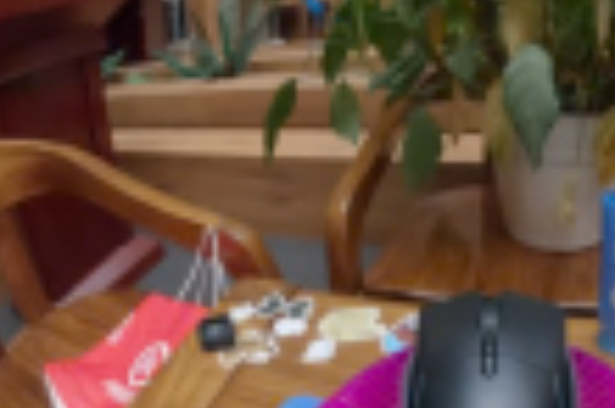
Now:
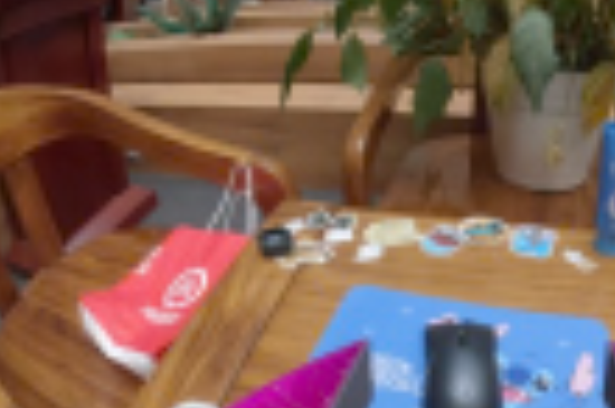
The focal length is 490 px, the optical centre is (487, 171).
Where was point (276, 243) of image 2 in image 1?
[218, 334]
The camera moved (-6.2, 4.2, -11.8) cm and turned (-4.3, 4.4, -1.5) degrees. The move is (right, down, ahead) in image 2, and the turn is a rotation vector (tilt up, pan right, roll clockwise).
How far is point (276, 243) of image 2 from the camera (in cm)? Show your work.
Match in image 1: (218, 334)
Lens distortion: too large to triangulate
Depth by eye ≈ 51.0 cm
